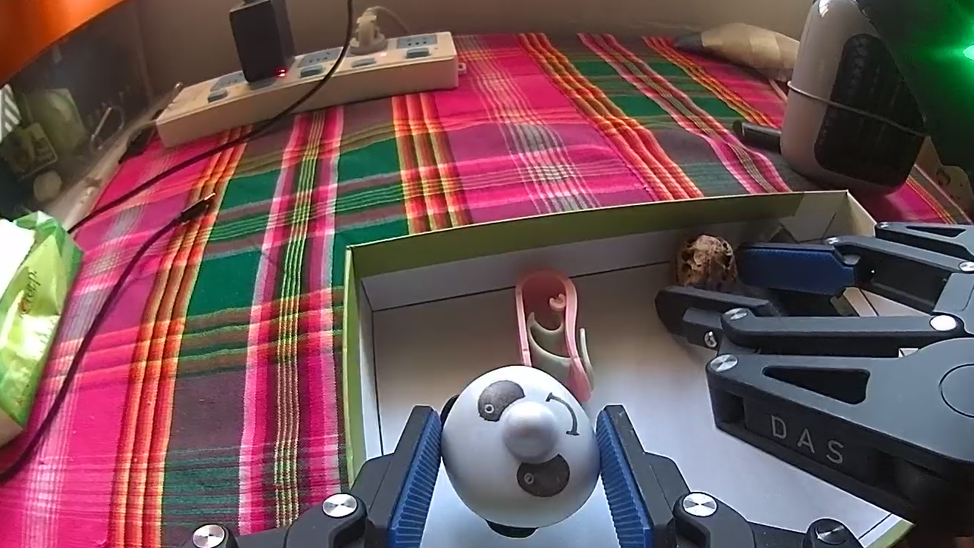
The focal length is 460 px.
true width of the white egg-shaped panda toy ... 39 millimeters.
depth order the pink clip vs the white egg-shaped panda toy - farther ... The pink clip.
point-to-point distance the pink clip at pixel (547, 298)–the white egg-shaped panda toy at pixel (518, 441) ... 66 millimeters.
